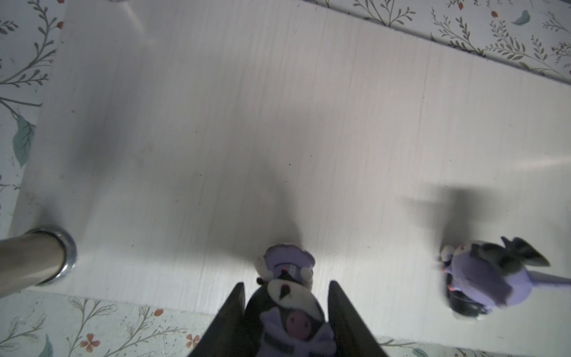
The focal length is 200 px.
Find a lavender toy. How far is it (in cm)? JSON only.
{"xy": [490, 280], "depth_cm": 10.7}
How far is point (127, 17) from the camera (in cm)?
12.2
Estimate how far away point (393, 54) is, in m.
0.142
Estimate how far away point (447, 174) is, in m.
0.143
